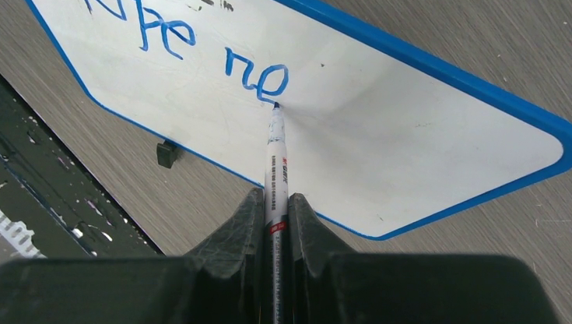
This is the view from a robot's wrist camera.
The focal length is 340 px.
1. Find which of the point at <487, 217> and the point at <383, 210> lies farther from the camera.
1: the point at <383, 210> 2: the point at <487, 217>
2
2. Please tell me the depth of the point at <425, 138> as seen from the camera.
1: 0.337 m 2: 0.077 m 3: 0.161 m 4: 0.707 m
3
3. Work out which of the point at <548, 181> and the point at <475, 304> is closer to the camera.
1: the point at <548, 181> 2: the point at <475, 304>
2
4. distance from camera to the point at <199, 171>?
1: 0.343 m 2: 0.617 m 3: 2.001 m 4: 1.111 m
1
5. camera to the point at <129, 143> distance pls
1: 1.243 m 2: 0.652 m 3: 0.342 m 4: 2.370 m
3
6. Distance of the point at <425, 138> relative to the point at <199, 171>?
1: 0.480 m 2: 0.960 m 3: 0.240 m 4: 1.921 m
3
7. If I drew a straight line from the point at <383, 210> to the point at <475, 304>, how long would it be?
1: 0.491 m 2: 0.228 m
2
